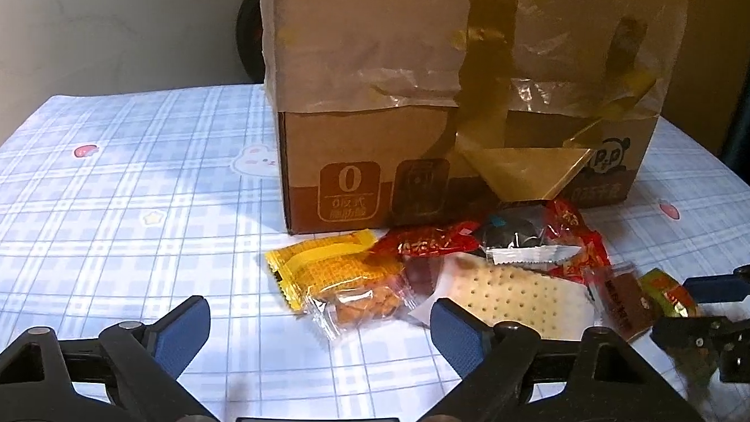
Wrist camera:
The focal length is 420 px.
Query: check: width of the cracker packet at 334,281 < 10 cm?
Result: Yes.
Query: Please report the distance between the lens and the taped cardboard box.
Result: 18.3 cm.
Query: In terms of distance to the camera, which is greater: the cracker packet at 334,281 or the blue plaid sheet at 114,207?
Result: The blue plaid sheet.
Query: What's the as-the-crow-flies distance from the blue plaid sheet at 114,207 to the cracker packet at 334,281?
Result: 17.8 cm.
